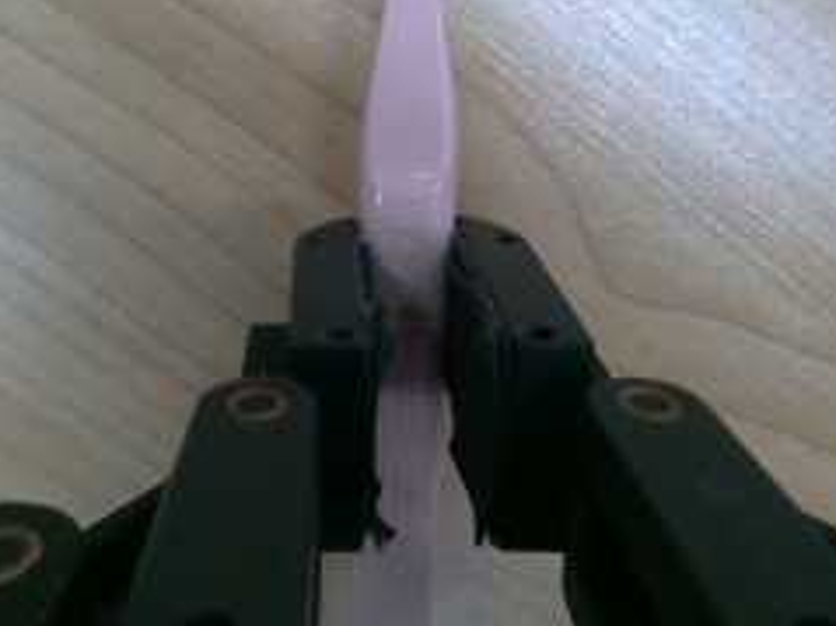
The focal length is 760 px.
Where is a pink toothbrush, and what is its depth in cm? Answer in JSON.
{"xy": [407, 159], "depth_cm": 9.0}
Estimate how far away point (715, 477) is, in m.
0.061
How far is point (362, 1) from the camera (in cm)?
11.2
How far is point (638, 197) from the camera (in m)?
0.116
